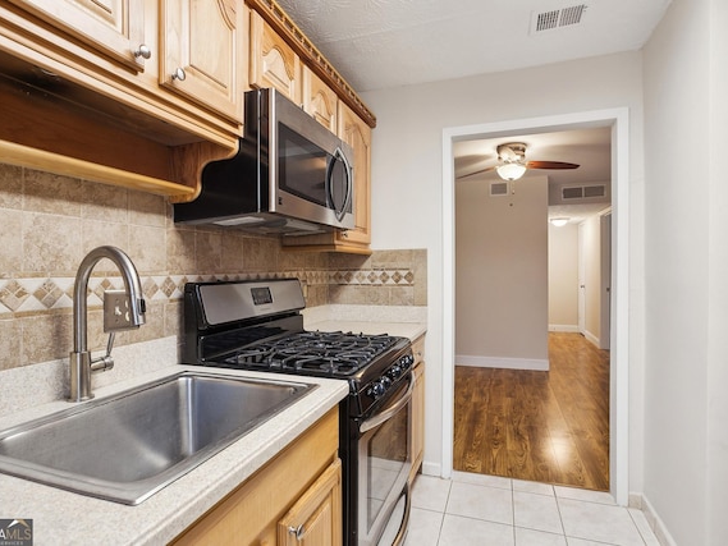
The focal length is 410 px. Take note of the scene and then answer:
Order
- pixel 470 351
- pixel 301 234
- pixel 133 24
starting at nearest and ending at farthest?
pixel 133 24
pixel 301 234
pixel 470 351

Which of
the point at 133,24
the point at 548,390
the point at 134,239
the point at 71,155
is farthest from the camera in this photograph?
the point at 548,390

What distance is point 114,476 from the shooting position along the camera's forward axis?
100 centimetres

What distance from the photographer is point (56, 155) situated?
3.13 feet

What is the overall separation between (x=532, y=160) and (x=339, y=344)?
3576 mm

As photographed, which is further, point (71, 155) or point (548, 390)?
point (548, 390)

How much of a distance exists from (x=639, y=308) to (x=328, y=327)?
1.62 meters

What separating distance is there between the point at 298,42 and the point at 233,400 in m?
1.36

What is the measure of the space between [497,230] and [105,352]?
4.80m

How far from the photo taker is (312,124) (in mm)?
1596

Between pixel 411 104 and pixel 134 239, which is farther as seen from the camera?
pixel 411 104

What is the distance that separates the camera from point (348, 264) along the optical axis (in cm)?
266

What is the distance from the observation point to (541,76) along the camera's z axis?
2281 mm

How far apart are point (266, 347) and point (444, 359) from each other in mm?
1156

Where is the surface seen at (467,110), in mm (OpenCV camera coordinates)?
(610, -955, 2409)

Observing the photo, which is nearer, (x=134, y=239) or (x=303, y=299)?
(x=134, y=239)

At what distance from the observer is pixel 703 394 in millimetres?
1425

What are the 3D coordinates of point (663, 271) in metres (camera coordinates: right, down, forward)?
(1.31, -0.01, 1.80)

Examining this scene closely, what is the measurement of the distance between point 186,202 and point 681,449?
2.10 m

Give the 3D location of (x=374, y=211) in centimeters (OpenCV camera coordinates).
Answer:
(7, -39, 259)

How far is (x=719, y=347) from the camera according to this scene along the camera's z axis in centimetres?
137

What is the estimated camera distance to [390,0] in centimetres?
172

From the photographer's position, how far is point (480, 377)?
184 inches
